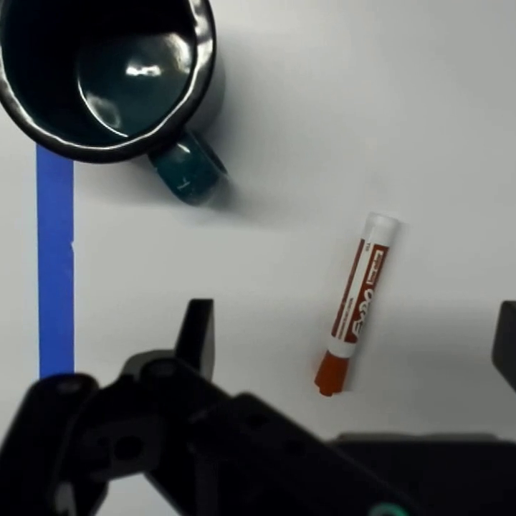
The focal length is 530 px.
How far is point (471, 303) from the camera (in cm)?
34.0
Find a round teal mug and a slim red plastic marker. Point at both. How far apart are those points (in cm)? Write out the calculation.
Round teal mug: pixel (108, 82), depth ~ 31.5 cm
Slim red plastic marker: pixel (357, 309), depth ~ 33.7 cm
Offset across the image ~ 20.6 cm
Depth offset = 33.7 - 31.5 = 2.2 cm
Straight-line distance = sqrt(offset across the image**2 + depth offset**2) = sqrt(20.6**2 + 2.2**2) = 20.7 cm
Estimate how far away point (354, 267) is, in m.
0.337
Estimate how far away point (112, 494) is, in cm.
37.2
